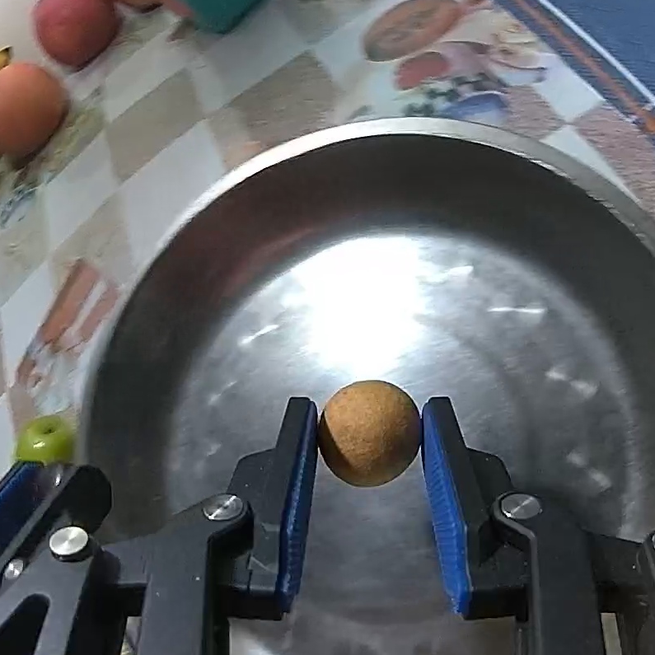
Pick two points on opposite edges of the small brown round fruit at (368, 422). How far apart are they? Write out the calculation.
Real size ≈ 2.8 cm
Edge pixels: (368, 380), (368, 488)
Size in pixels = 488 - 380 = 108 px
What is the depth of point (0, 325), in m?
0.279
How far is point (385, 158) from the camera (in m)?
0.176
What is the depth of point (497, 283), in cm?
17.4
